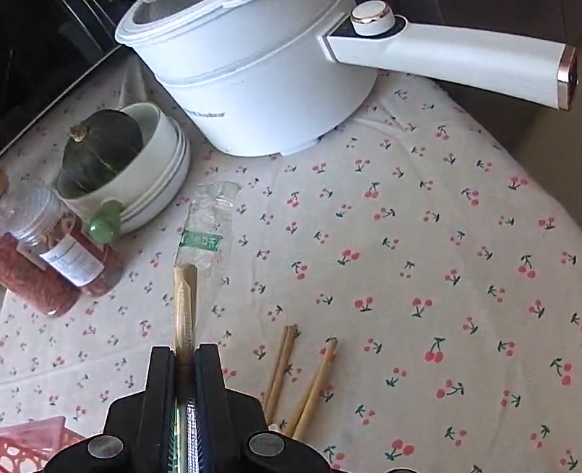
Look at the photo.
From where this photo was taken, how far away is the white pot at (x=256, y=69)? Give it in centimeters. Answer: The depth is 35.7 centimeters.
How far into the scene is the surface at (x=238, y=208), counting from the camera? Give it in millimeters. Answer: Roughly 430 millimeters.
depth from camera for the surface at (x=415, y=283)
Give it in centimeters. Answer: It's about 30.9 centimeters away.
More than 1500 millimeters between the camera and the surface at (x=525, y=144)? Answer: no
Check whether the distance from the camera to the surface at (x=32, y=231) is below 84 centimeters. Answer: yes
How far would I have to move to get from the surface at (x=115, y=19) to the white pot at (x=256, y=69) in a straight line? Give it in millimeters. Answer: Close to 309 millimeters.
